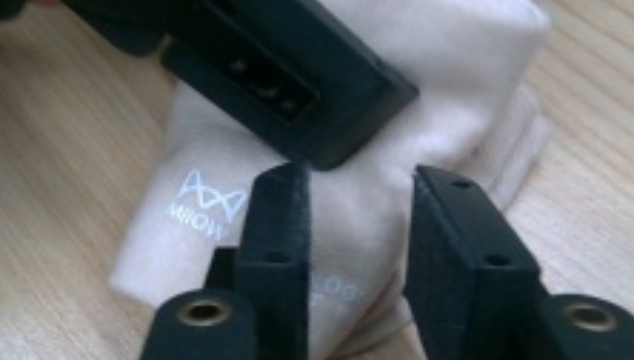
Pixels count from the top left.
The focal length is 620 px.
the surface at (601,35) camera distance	152 mm.
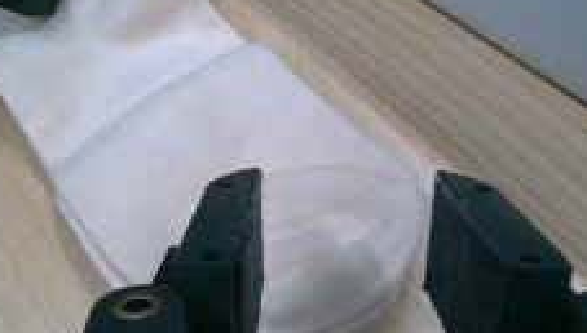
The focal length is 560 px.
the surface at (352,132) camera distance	163 mm.
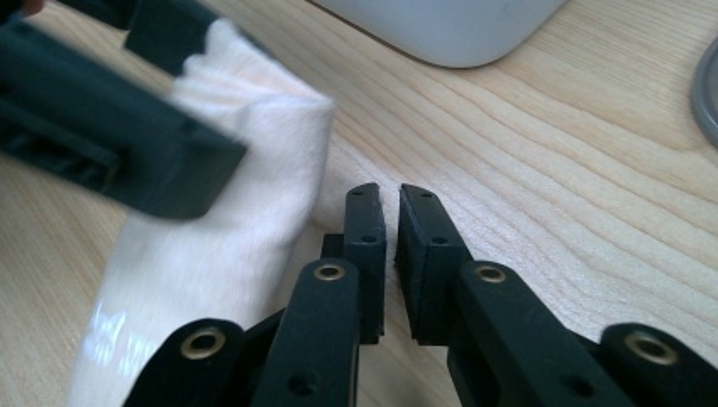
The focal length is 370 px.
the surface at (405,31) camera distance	134 mm.
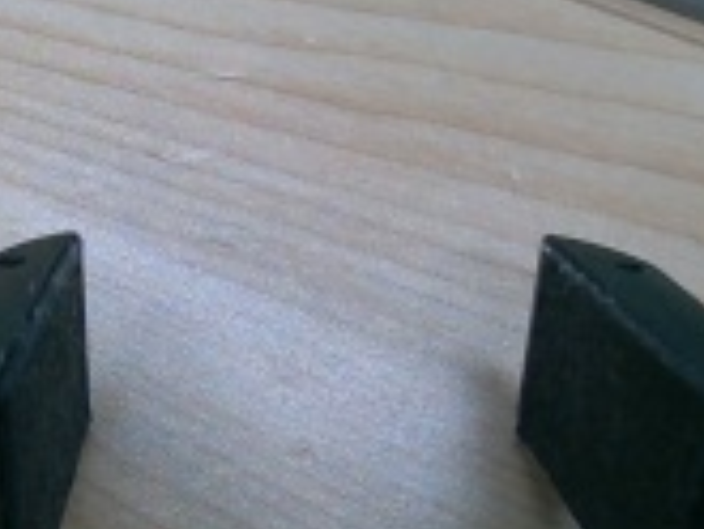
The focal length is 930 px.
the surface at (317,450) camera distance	105 mm.
